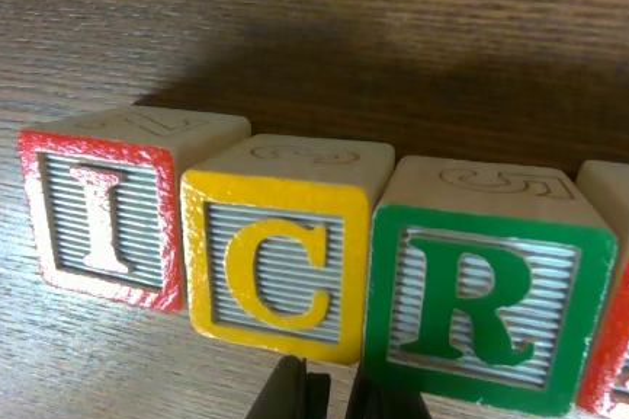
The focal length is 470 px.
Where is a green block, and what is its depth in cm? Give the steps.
Pixel: (490, 281)
Edge pixels: (368, 297), (594, 323)
Size in pixels = √((594 - 368)² + (323 - 297)²) = 227 px
Actual size ≈ 3.0 cm
Distance from the camera = focal length · actual size / size in pixels = 470 · 3.0 / 227 = 6.2 cm
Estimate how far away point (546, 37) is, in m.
0.08
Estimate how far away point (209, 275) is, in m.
0.08
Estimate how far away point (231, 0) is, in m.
0.09
